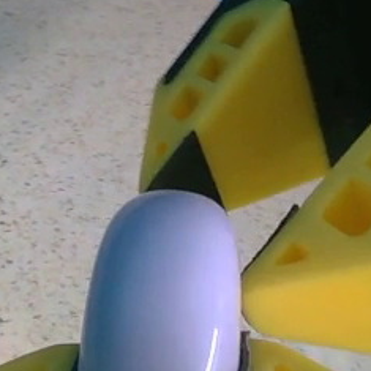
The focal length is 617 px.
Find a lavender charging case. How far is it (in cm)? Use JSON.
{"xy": [161, 314], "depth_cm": 7.0}
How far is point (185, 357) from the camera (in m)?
0.069
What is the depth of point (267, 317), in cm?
12.1
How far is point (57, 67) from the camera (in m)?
0.452
